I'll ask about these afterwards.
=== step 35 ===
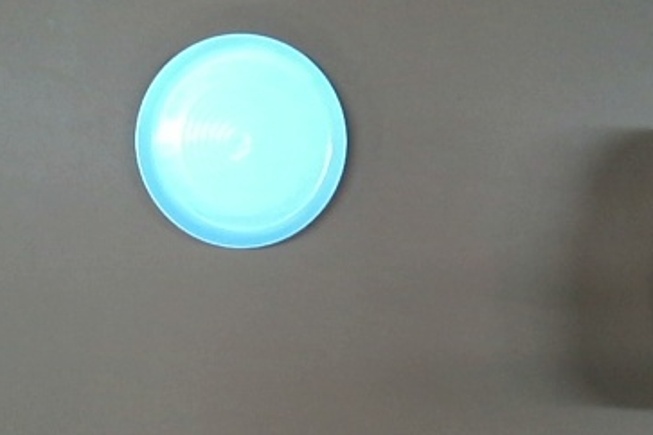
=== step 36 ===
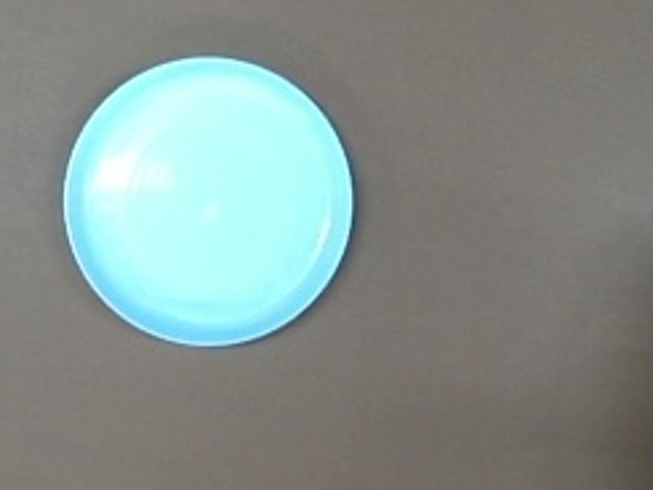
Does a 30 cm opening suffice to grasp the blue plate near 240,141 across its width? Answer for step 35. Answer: Yes
